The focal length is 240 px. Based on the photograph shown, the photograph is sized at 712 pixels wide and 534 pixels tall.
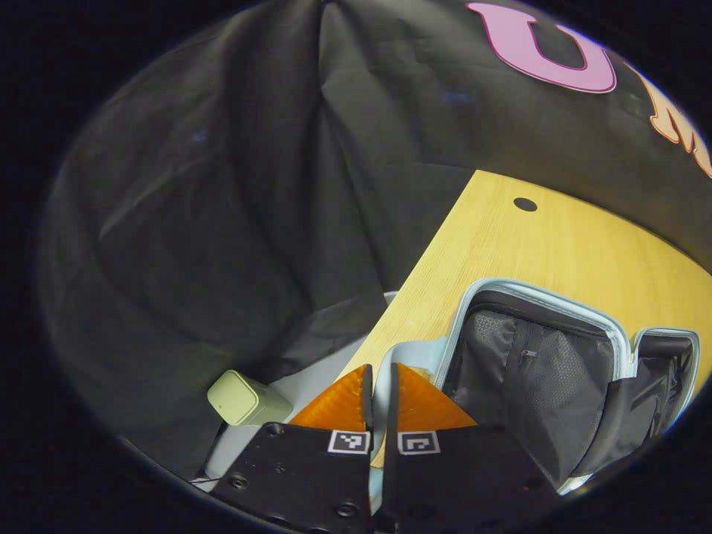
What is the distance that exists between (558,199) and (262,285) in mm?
812

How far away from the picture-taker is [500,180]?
479mm

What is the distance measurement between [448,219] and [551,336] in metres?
0.298

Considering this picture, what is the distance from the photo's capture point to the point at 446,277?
0.318m

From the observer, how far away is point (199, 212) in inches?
15.87

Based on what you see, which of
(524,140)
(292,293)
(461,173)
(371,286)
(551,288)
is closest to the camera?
(551,288)

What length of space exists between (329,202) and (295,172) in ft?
0.491

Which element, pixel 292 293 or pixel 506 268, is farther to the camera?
pixel 292 293

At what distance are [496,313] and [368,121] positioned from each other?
23.66 inches

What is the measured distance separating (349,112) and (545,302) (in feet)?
2.123

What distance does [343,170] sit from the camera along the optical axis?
0.629 metres

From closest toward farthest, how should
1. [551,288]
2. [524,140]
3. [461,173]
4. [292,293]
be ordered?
1. [551,288]
2. [524,140]
3. [461,173]
4. [292,293]

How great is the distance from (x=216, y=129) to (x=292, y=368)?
940 mm

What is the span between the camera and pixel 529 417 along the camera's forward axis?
138 mm

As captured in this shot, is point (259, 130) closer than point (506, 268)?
No

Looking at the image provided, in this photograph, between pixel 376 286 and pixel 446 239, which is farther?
pixel 376 286

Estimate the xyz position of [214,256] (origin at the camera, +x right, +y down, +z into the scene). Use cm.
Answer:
(-32.4, -2.9, 47.2)

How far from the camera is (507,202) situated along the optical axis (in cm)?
41.7

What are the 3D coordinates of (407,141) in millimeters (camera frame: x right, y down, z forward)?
(127, -385, 545)

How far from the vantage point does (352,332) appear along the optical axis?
0.932m

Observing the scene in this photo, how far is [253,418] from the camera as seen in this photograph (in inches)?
22.95

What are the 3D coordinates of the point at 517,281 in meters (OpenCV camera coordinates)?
(0.167, 0.017, 0.206)

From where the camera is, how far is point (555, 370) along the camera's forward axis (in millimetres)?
157
